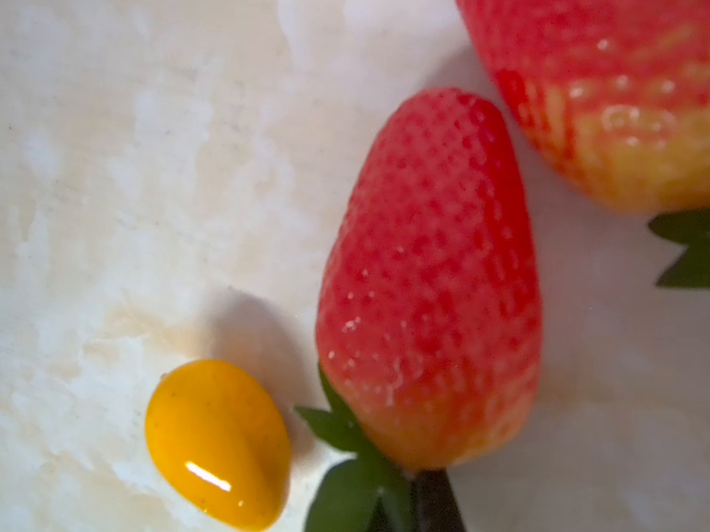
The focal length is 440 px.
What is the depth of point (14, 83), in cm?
13.9
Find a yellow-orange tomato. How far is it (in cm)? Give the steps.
Pixel: (219, 446)
Endpoints: (156, 389), (287, 489)
Apparent size = √((287 - 156)² + (489 - 389)²) = 165 px
Physical size ≈ 3.6 cm
Depth = focal length · physical size / apparent size = 440 · 3.6 / 165 = 9.6 cm
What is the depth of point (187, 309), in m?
0.119
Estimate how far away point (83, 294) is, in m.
0.133
